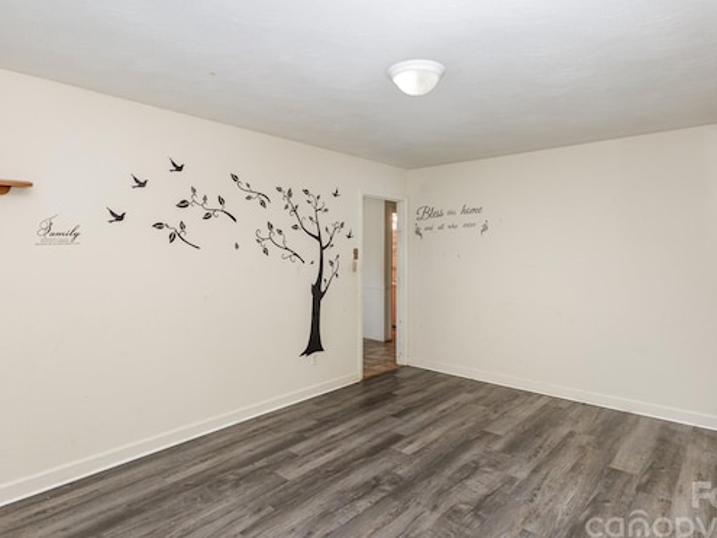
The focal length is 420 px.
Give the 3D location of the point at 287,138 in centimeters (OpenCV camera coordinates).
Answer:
(-64, -120, 390)

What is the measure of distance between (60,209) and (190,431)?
1.84 m

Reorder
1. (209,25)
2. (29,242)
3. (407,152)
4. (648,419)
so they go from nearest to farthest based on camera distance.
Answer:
(209,25) < (29,242) < (648,419) < (407,152)

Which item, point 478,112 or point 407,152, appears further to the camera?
point 407,152

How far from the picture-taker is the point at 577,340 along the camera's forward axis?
4030 millimetres

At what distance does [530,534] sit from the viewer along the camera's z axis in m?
2.17

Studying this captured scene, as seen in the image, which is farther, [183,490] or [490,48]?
[183,490]

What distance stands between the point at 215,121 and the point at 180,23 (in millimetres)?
1513

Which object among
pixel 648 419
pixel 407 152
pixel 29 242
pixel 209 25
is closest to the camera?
pixel 209 25

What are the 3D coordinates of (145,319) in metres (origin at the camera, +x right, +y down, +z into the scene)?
(-1.52, 0.36, 3.13)

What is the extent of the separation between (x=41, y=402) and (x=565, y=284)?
4258 millimetres

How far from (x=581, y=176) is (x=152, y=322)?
3923 millimetres

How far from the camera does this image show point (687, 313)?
3425 mm

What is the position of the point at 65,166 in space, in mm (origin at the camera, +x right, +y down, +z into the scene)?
(-1828, -650, 2737)

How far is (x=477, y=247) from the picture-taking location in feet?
15.5

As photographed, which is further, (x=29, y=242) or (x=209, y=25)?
(x=29, y=242)

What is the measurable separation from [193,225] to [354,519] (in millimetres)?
2343

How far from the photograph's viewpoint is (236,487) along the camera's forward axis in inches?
105

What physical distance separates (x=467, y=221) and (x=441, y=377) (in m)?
1.82

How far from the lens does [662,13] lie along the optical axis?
173cm

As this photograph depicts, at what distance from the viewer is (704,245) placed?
131 inches

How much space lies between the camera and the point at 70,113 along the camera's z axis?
2738mm

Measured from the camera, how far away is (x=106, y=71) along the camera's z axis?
251cm
